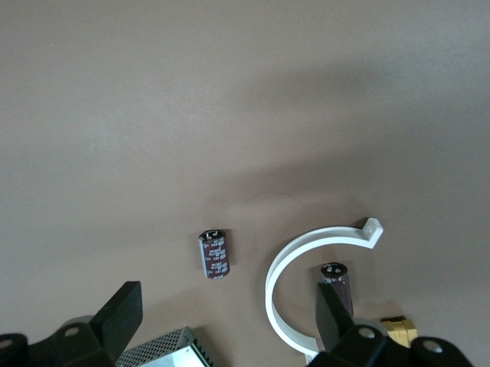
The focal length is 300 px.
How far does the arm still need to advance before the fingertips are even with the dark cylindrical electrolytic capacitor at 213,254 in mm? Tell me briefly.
150 mm from the fingertips.
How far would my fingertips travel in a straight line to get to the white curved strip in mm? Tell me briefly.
The fingertips are 203 mm from the white curved strip.
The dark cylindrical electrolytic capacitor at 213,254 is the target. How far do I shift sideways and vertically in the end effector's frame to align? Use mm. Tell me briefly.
It's 26 mm left and 23 mm down.
